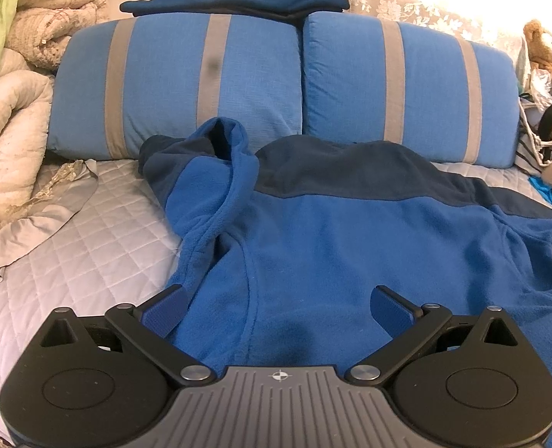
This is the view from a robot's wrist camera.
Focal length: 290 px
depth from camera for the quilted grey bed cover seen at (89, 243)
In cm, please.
approximately 32.4 cm

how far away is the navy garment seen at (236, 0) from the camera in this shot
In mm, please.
approximately 462 mm

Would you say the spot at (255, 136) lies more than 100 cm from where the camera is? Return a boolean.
false

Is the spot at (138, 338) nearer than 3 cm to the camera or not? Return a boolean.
false

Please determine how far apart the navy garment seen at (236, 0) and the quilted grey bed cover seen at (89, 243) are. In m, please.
approximately 0.535 m

